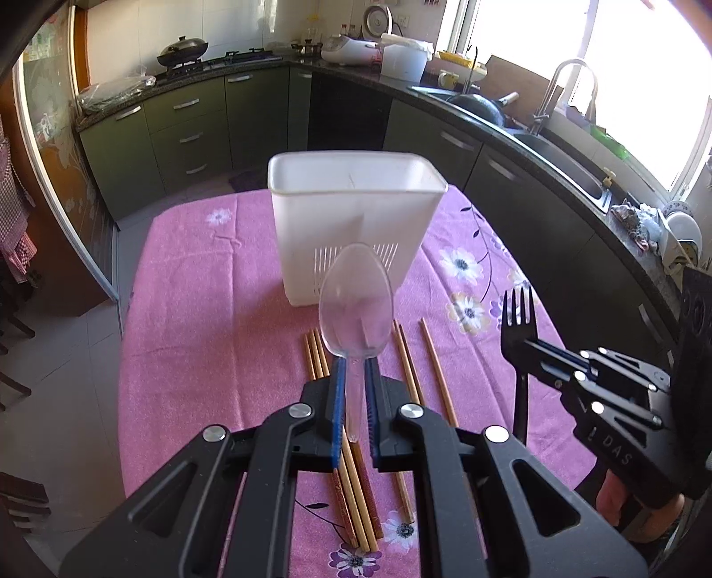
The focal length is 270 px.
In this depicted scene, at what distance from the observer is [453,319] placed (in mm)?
331

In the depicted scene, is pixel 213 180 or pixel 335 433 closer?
pixel 335 433

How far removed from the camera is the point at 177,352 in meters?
0.257

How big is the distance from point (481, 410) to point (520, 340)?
156 millimetres

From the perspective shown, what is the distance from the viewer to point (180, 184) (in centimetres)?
137.2

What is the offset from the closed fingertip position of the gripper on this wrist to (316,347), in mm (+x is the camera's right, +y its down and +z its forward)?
(-39, 24, 152)

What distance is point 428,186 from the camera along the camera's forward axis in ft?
0.804

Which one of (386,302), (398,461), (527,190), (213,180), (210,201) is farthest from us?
(213,180)

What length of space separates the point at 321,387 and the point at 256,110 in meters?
1.758

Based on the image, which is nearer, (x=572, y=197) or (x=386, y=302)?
(x=386, y=302)

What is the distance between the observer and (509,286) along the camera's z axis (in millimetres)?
380

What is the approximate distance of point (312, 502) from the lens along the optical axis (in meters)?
0.194

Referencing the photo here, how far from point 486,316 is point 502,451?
12.42 inches

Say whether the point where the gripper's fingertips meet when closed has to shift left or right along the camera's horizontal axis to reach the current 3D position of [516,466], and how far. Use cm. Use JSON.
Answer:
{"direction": "right", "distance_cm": 4.5}

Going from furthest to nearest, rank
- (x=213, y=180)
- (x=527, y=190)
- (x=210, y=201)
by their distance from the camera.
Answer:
(x=213, y=180), (x=527, y=190), (x=210, y=201)

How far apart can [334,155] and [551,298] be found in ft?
2.563

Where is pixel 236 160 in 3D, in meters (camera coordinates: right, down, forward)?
(-0.763, -0.856, 1.520)

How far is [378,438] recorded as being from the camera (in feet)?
0.237

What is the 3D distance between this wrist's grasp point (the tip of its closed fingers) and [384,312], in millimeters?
33

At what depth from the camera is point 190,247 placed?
345 mm

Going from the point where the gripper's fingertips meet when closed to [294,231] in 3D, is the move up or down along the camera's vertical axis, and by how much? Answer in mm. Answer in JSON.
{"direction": "up", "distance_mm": 84}

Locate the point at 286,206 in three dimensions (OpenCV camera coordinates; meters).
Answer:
(-0.050, -0.064, 0.194)

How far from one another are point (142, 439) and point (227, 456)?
0.250m

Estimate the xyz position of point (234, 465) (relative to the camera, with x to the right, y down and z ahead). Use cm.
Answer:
(-3.5, 5.2, 6.4)

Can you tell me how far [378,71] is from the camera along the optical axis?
1.024 m

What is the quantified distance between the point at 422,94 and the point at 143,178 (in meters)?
1.536

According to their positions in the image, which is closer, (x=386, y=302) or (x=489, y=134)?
(x=386, y=302)
